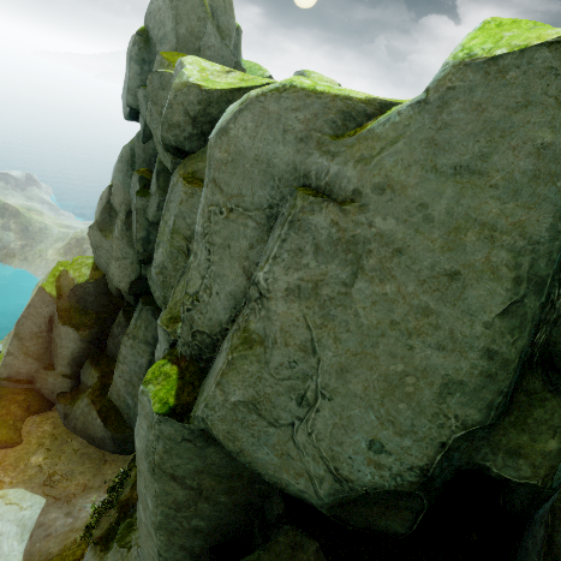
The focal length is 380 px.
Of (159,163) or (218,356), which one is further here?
(159,163)

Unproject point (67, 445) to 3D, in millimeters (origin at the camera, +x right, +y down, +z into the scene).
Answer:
(-9460, 7218, 17426)

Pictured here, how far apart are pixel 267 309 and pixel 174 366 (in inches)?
79.0

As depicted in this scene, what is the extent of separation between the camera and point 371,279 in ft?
12.6

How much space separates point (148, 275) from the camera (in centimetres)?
1577

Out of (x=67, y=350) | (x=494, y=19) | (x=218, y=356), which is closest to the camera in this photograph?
(x=494, y=19)

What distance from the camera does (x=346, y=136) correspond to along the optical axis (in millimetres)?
3988

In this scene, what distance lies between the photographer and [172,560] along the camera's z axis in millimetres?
6354

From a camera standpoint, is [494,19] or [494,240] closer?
[494,240]

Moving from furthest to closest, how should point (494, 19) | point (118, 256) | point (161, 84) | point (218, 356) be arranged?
point (118, 256) → point (161, 84) → point (218, 356) → point (494, 19)

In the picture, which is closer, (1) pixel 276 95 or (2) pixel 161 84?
(1) pixel 276 95

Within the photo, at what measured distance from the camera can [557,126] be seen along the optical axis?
3110 millimetres

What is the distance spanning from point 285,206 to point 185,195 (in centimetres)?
444

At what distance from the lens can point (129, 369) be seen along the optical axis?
1748 centimetres

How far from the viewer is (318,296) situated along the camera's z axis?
13.3 ft

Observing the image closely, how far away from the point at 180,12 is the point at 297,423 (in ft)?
46.0

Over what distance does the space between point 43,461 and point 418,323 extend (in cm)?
1842

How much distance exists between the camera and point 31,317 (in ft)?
60.4

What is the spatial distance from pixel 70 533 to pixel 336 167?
1576 centimetres

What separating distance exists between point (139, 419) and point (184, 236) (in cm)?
401

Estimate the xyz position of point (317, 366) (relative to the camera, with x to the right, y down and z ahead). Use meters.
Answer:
(0.38, 0.90, 4.17)

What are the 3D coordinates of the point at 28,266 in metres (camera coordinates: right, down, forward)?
(-32.40, -1.97, 48.26)

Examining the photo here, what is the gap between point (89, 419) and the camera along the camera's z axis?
58.2 ft
